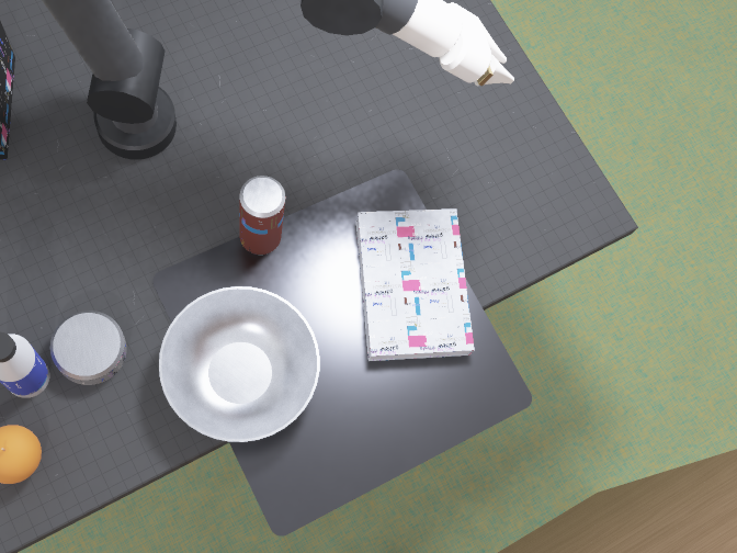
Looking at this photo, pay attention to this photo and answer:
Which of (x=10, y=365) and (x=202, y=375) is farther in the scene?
(x=202, y=375)

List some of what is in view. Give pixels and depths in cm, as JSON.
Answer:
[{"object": "bottle", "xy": [15, 364], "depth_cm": 103.1}, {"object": "can", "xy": [88, 347], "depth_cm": 113.0}, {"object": "bowl", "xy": [239, 363], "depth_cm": 117.6}]

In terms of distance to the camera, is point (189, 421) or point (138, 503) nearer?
point (189, 421)

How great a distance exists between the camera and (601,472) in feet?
6.243

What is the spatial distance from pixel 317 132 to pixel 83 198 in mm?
318

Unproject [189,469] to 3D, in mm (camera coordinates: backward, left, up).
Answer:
(-1805, 338, -362)

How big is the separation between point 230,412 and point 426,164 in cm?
42.6

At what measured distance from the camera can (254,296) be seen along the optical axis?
3.811ft

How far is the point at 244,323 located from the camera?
1.183 metres

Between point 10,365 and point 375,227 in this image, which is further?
point 375,227

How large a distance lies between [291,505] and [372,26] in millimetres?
559

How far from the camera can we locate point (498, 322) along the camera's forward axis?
197.8cm

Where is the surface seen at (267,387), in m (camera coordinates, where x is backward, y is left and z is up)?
(-1.170, 0.124, -0.136)

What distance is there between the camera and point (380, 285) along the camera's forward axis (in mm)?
1206

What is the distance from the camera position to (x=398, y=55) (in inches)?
53.24

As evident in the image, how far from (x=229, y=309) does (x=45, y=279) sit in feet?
0.764

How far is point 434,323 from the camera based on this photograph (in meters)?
1.200

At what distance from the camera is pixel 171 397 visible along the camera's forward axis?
3.625 feet
